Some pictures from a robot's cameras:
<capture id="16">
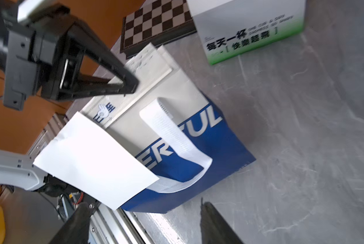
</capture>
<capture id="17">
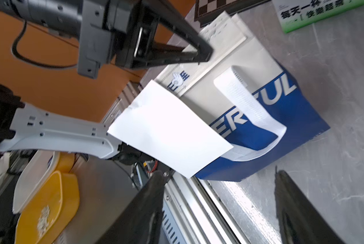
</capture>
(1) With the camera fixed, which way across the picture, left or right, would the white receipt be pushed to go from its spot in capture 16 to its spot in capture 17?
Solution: right
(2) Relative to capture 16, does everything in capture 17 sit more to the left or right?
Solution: right
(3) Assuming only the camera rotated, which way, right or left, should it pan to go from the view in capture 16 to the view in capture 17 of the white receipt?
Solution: left
